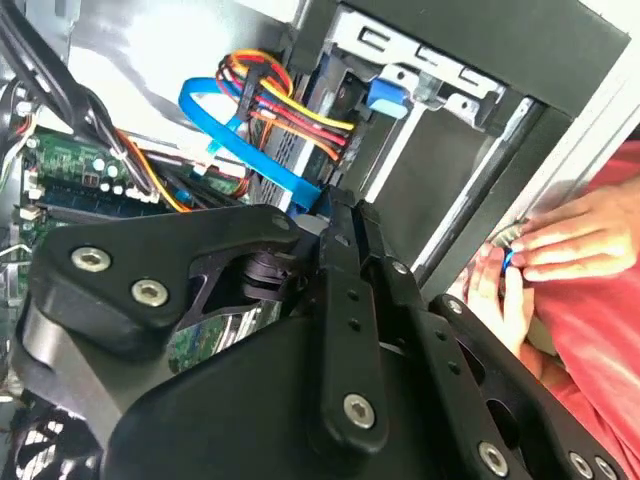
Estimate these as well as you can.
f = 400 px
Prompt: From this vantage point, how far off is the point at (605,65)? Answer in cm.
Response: Approximately 16.5 cm

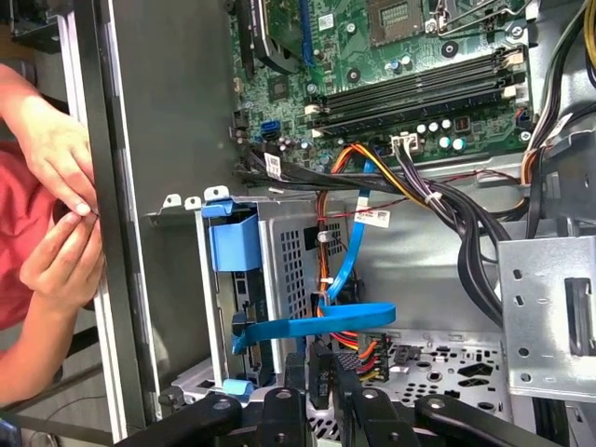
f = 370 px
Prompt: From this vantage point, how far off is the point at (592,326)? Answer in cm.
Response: Approximately 13.1 cm

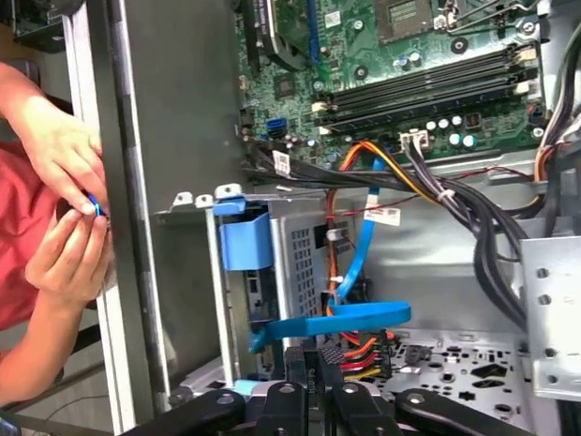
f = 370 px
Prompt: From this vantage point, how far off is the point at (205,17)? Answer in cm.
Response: Approximately 32.3 cm

